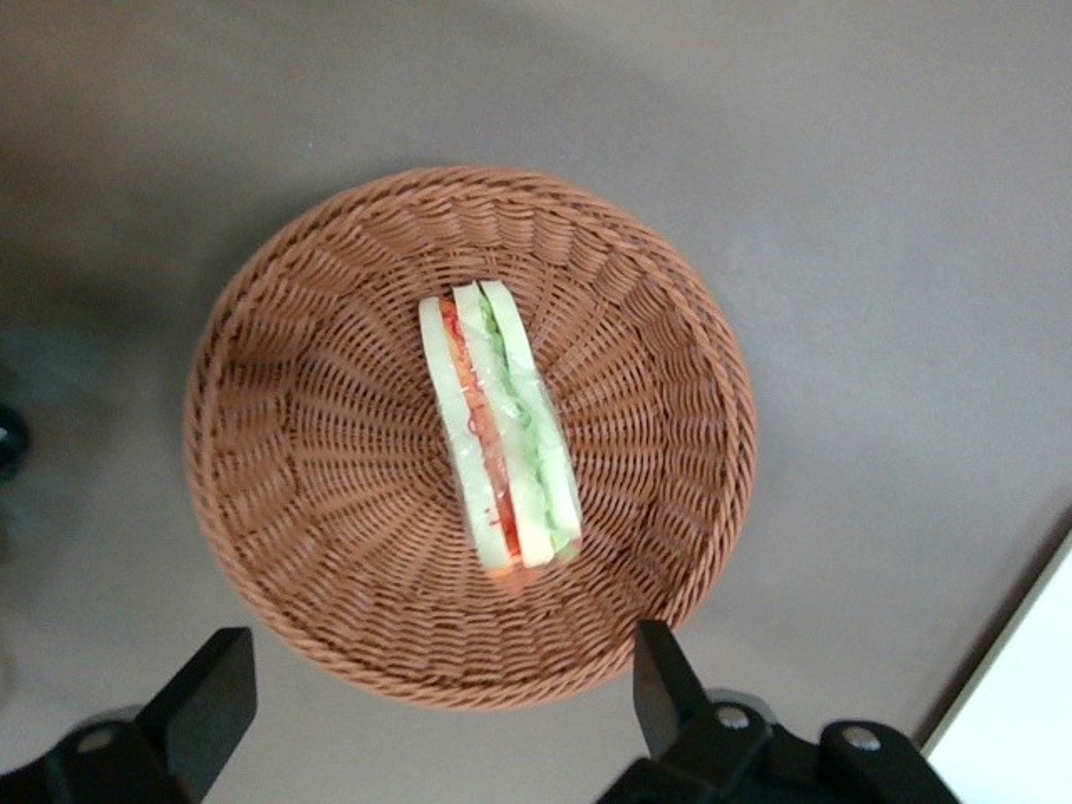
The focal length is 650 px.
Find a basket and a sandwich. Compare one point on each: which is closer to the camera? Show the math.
Basket: at (302, 503), depth ≈ 38.0 cm
Sandwich: at (501, 432), depth ≈ 28.6 cm
Depths: 28.6 < 38.0
Answer: sandwich
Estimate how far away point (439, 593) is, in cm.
39.7
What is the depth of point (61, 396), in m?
0.371
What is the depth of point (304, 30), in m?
0.330
